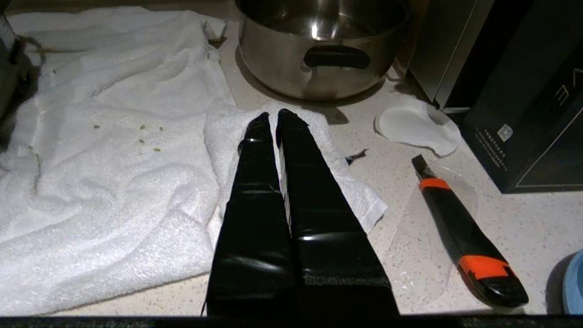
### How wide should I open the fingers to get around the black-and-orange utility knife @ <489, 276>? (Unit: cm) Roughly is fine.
Roughly 4 cm.

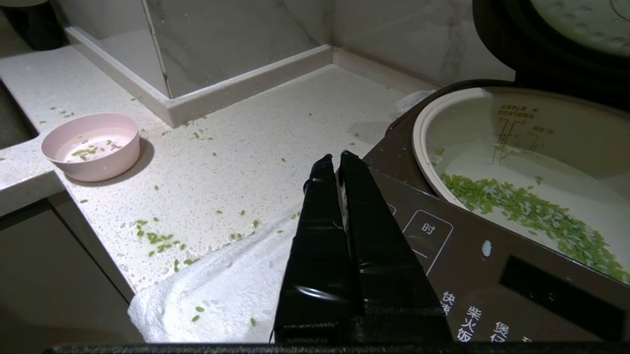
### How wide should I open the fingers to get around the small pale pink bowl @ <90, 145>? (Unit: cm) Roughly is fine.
Roughly 12 cm.

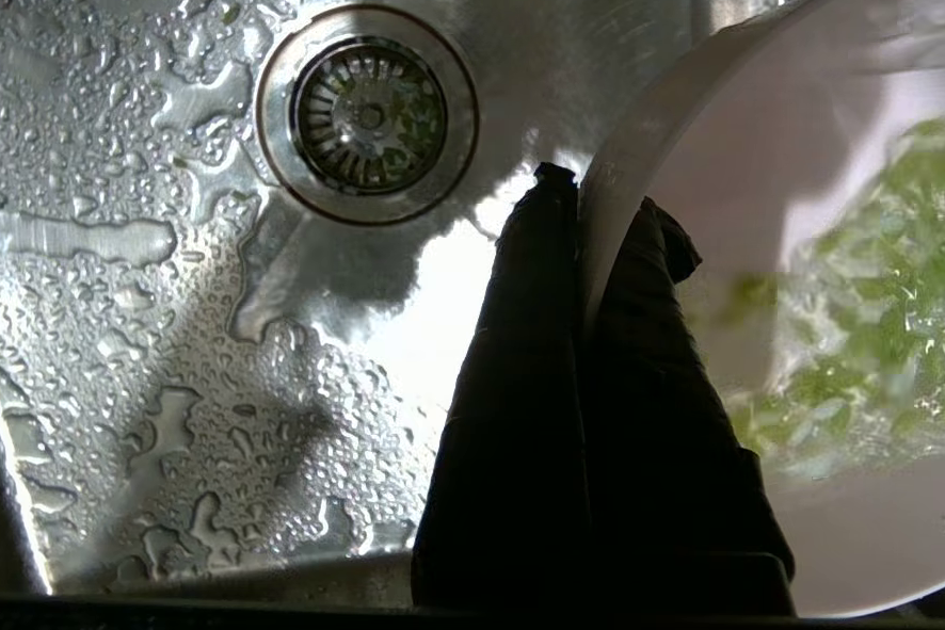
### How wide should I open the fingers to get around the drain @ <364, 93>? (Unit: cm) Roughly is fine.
Roughly 12 cm.

